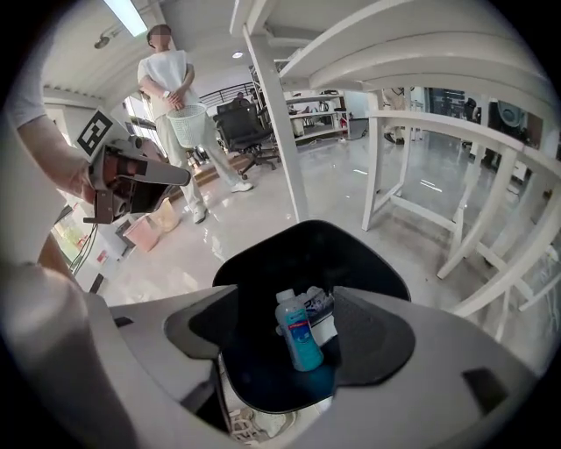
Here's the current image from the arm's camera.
In camera coordinates, the black bin at (267, 263) has a depth of ten inches.
Seen from the camera, the printed packet at (323, 307) lies at a depth of eleven inches.
The depth of point (223, 201) is forty-seven inches.
The printed packet at (323, 307) and the black bin at (267, 263) sit about seven inches from each other.
